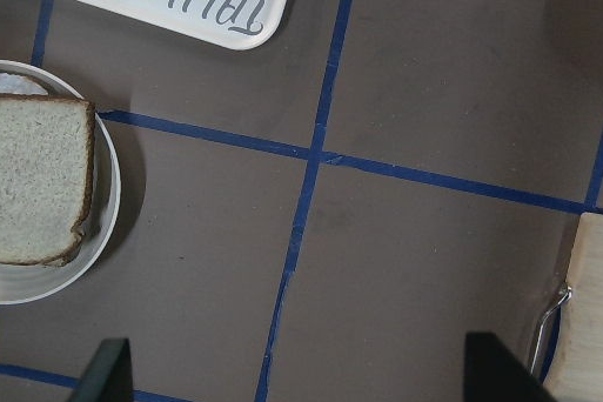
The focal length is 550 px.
fingertips to the bread located at column 20, row 147:
Left by 194 millimeters; up by 31 millimeters; forward by 268 millimeters.
